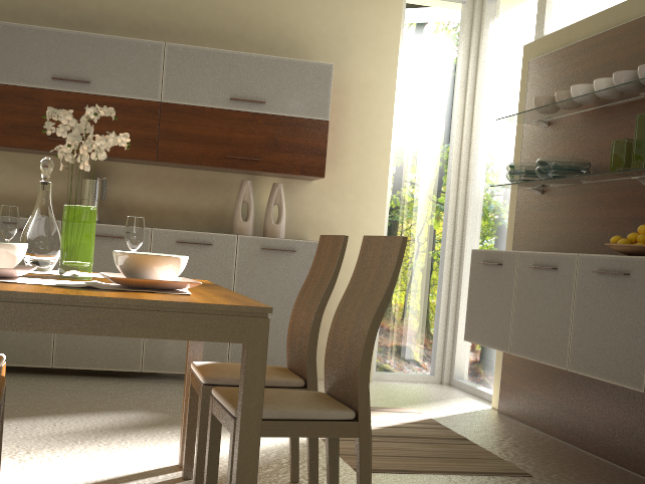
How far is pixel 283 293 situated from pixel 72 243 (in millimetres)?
3213

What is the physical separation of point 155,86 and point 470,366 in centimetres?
301

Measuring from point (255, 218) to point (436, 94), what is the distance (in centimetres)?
171

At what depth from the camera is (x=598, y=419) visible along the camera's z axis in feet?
15.2

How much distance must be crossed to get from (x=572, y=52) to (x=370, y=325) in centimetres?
314

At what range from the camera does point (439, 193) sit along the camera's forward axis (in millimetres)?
6897

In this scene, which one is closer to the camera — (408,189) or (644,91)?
(644,91)

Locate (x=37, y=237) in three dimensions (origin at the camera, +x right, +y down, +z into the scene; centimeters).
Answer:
(-105, -2, 325)

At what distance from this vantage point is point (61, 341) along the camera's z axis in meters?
5.76

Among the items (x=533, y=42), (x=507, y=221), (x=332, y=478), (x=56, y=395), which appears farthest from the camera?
(x=507, y=221)

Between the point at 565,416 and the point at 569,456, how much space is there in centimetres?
41

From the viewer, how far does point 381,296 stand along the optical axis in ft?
9.00

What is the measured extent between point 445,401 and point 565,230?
1562 millimetres

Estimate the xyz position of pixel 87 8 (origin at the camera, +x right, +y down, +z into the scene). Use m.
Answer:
(-1.60, -1.59, 6.12)

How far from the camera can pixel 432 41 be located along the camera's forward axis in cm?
687

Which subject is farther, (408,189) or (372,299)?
(408,189)

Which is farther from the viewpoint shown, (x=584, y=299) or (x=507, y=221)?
(x=507, y=221)

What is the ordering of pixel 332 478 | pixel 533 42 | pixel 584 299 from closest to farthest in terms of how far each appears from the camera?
pixel 332 478 < pixel 584 299 < pixel 533 42

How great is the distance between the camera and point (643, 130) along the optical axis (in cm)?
414

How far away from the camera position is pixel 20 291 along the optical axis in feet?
7.30

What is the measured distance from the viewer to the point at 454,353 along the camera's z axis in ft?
22.4

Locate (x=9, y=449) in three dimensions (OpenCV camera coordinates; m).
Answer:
(-1.34, 0.89, 3.73)

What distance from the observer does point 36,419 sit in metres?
4.38
